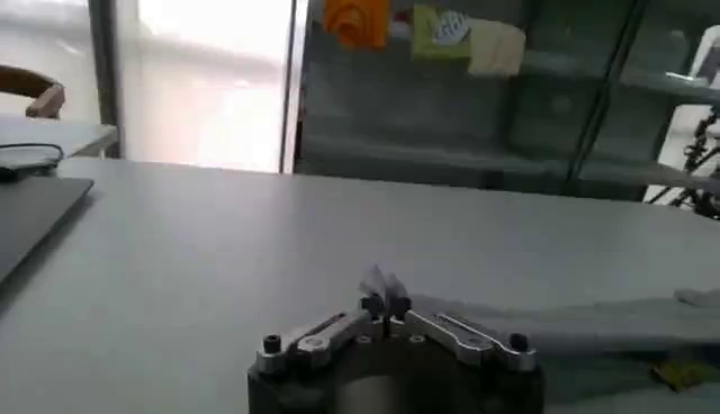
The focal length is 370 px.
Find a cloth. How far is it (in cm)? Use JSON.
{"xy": [356, 19], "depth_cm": 100.1}
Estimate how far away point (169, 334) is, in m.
0.24
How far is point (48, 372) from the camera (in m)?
0.20
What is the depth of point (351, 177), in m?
1.58
